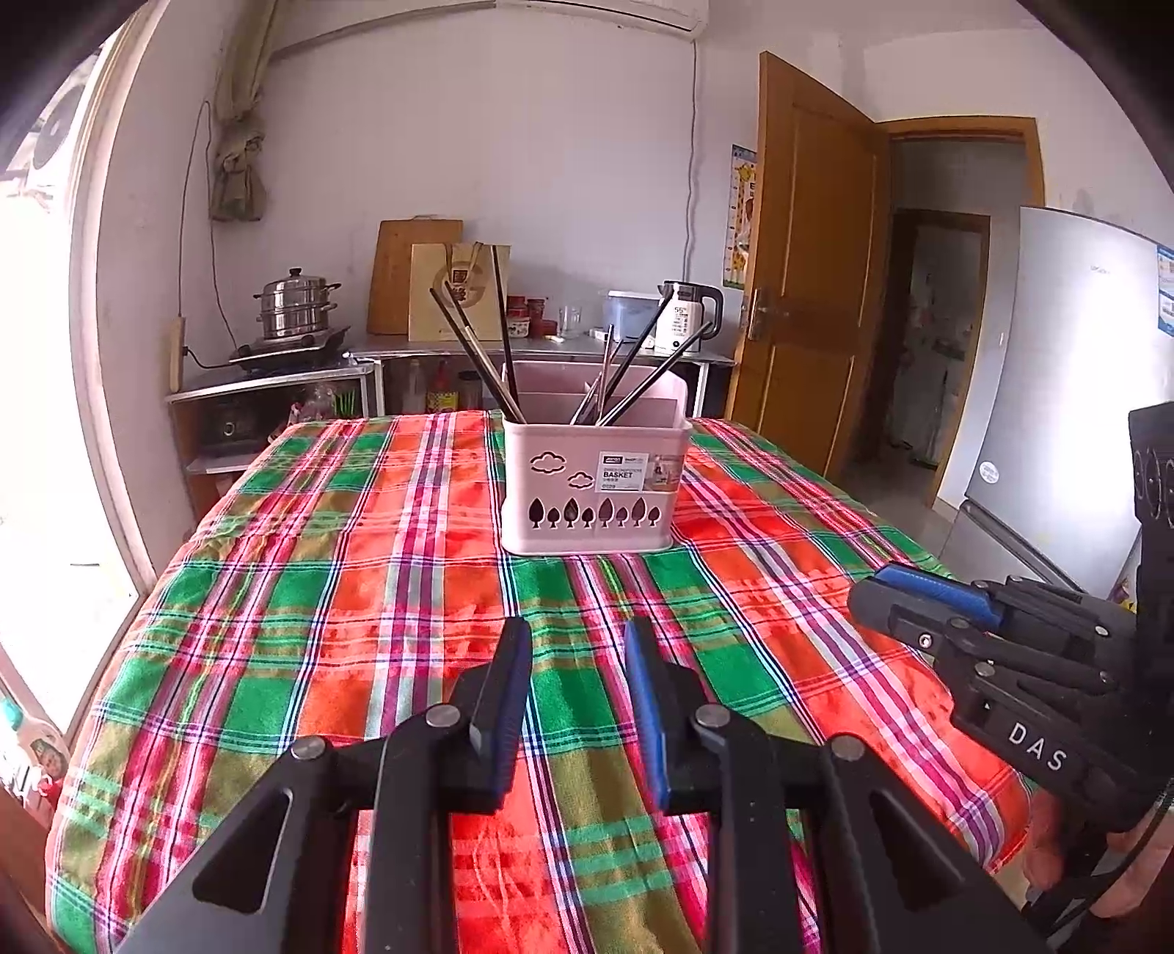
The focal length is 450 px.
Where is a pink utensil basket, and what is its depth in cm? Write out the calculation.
Pixel: (585, 488)
Opposite edges: (506, 458), (683, 461)
Size in the image = sqrt((683 - 506)^2 + (461 - 458)^2) = 177 px
True size: about 14.0 cm
Depth = focal length * true size / size in the image = 450 * 14.0 / 177 = 35.6 cm
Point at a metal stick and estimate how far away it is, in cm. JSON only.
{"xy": [621, 409], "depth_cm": 34.2}
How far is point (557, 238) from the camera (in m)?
1.471
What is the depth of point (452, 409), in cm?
153.9
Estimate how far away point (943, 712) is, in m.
0.220
